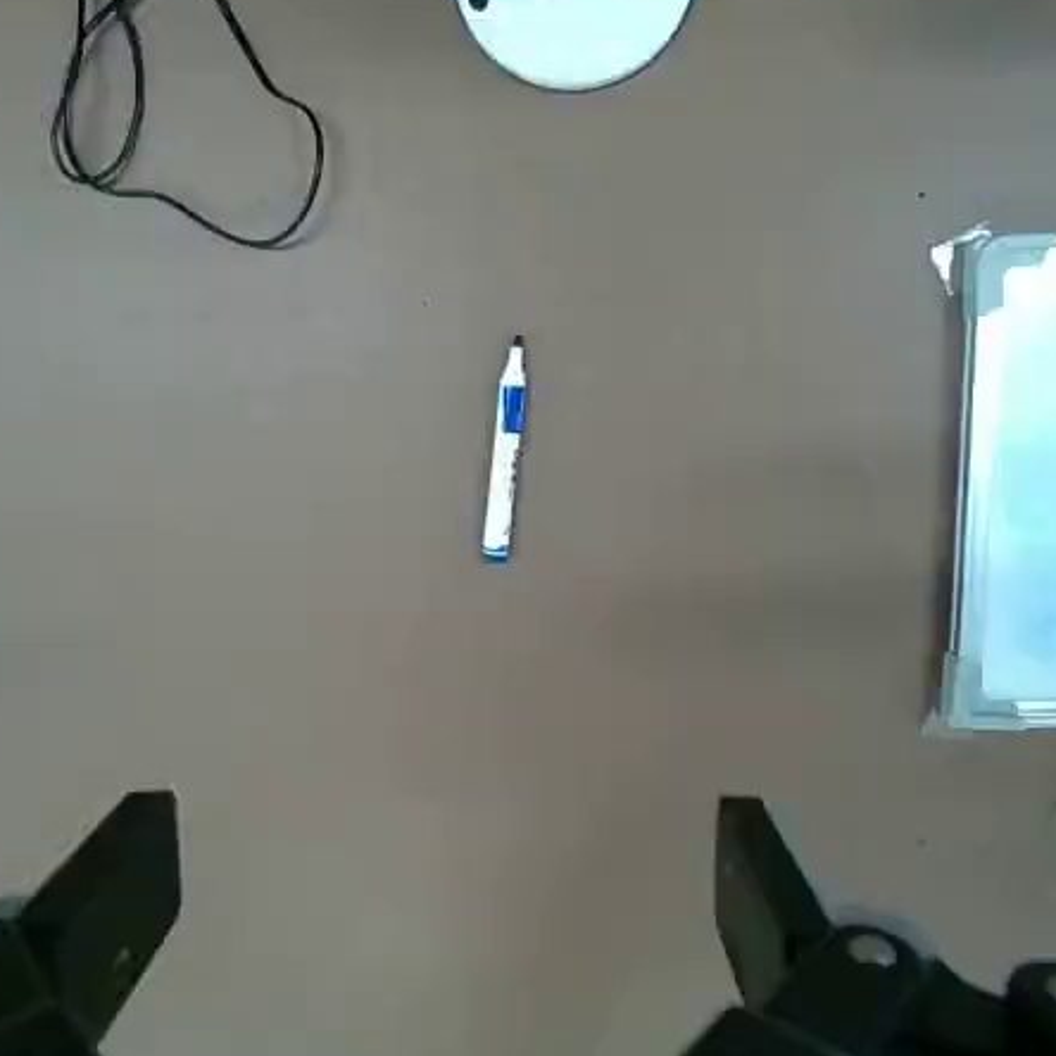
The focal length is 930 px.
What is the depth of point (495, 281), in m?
0.555
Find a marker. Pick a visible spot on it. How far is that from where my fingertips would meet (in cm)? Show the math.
Where the fingertips would meet: pixel (452, 809), depth ≈ 15.6 cm
Marker: pixel (514, 384), depth ≈ 55.5 cm
Forward = object depth - fingertip depth = 55.5 - 15.6 = 39.9 cm
Right of the fingertips ≈ 1.7 cm
Down from the fingertips ≈ -12.6 cm
Distance = √(forward² + right² + down²) = √(39.9² + 1.7² + (-12.6)²) = 41.9 cm
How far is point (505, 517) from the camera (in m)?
0.563
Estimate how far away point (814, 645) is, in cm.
57.7
